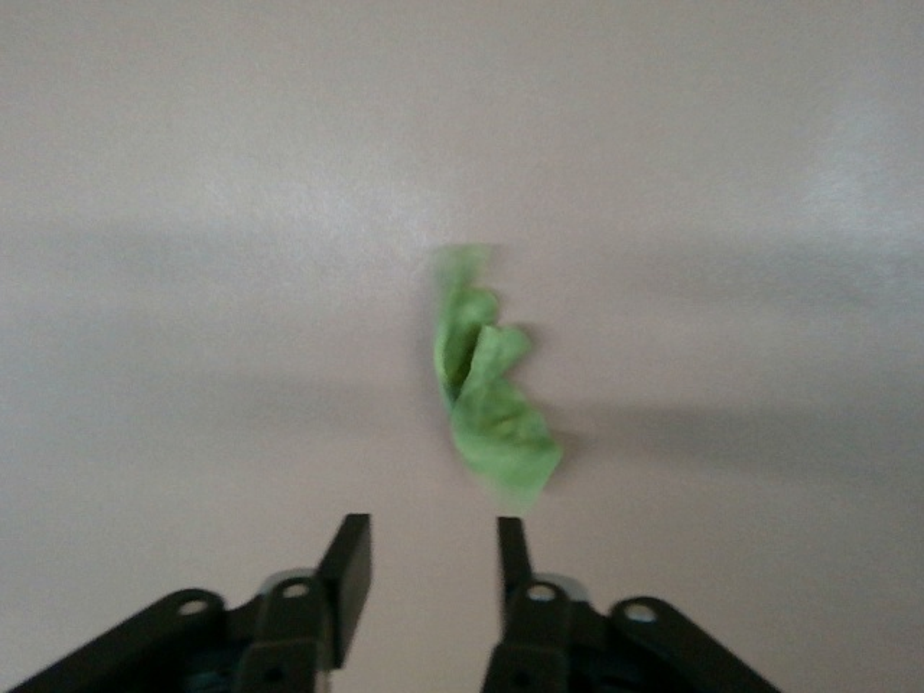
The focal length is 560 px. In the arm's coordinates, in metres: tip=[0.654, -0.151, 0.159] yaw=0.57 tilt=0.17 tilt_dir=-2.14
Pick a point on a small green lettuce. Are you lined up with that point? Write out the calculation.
Small green lettuce: at (488, 391)
Spot straight below the gripper: (488, 423)
Gap right in the picture ≈ 0.001 m
Gap up in the picture ≈ 0.021 m
Picture right, in the arm's axes = (cos(yaw), sin(yaw)) = (cos(0.57), sin(0.57)) = (0.842, 0.540)
Picture up, in the arm's axes = (-sin(yaw), cos(yaw)) = (-0.540, 0.842)
Move = gap right × picture right + gap up × picture up = 0.001 × (0.842, 0.540) + 0.021 × (-0.540, 0.842) = (-0.010, 0.018) m
New position = tip + move = (0.654, -0.151) + (-0.010, 0.018) = (0.644, -0.133) m
Distance to move = √((-0.010)² + 0.018²) = 0.021 m
Lined up (within 0.02 m)? 0.021 ≥ 0.02, so no
